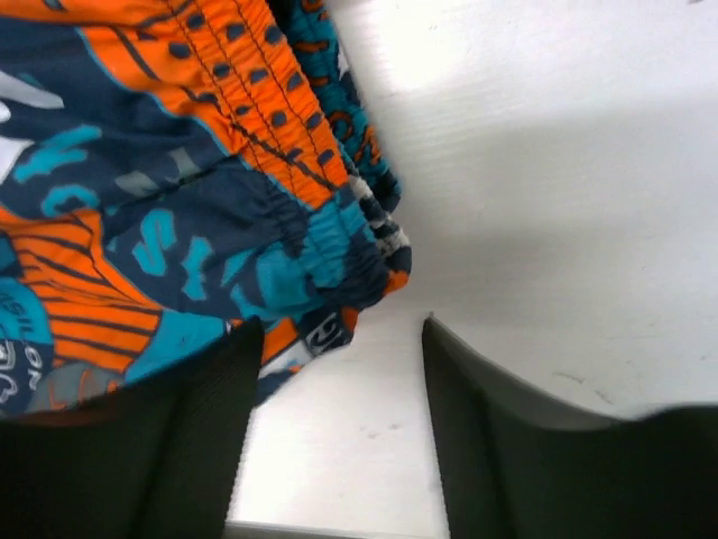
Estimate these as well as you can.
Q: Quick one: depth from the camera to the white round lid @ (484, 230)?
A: no white round lid in this image
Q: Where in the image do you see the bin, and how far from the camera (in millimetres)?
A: not in this picture
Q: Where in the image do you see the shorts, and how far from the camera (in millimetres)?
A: (169, 191), 174 mm
